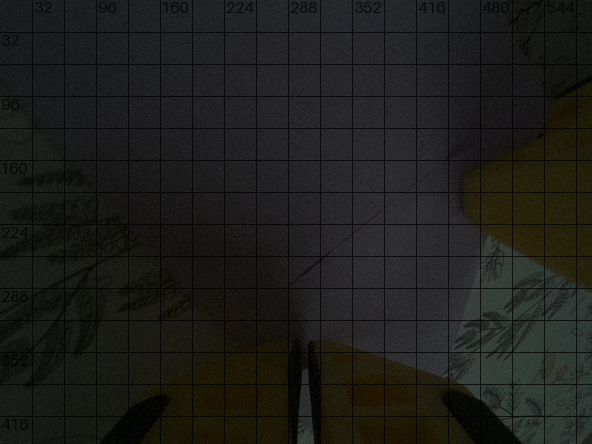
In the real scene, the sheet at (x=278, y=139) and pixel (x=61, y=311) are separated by 5 centimeters, point to point.
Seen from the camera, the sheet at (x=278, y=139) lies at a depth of 7 centimeters.
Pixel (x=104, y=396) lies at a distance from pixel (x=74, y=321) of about 2 centimeters.
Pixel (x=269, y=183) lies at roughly 8 centimeters from the camera.
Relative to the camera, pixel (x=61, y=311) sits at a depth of 7 centimeters.
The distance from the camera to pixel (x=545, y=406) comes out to 18 centimeters.
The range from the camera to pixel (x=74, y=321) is 7 centimeters.
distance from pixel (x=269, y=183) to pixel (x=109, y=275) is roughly 4 centimeters
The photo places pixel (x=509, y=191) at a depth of 8 centimeters.
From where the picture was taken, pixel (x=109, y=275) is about 7 centimeters away.
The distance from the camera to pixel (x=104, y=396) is 7 centimeters.
